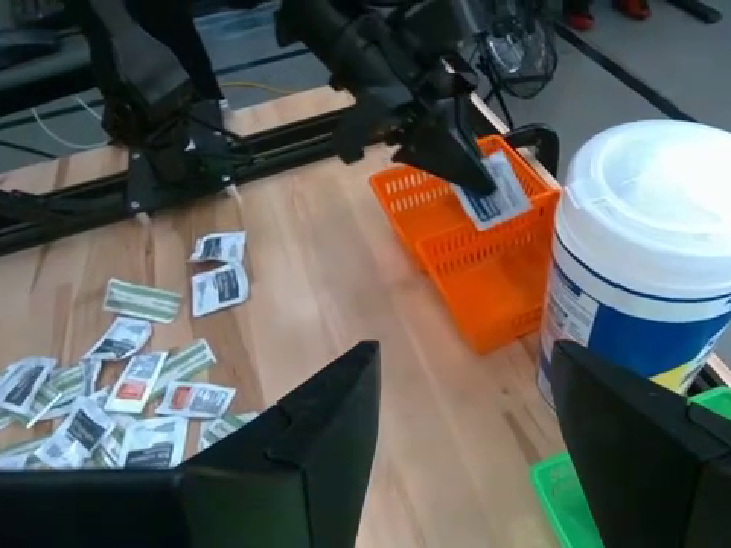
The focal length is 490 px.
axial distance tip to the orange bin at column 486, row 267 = 0.363 m
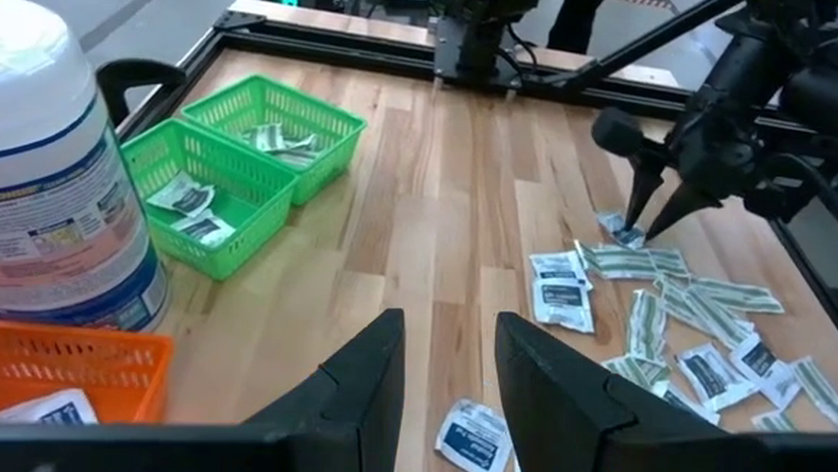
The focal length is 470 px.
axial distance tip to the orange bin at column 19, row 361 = 0.168 m
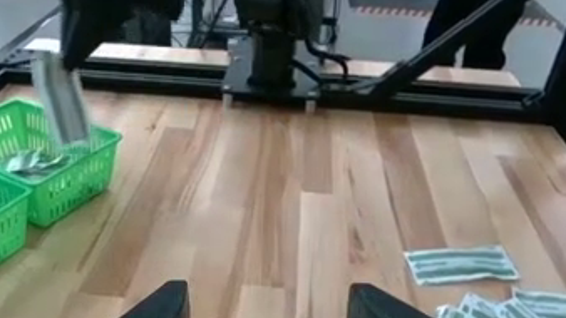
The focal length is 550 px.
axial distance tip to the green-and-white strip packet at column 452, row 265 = 0.329 m
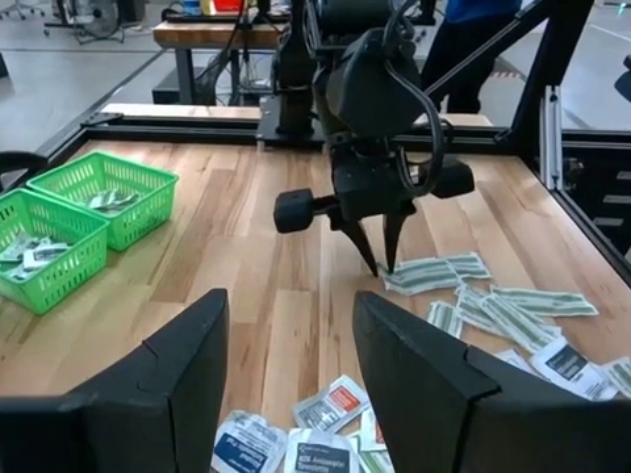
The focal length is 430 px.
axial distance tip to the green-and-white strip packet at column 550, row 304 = 0.277 m
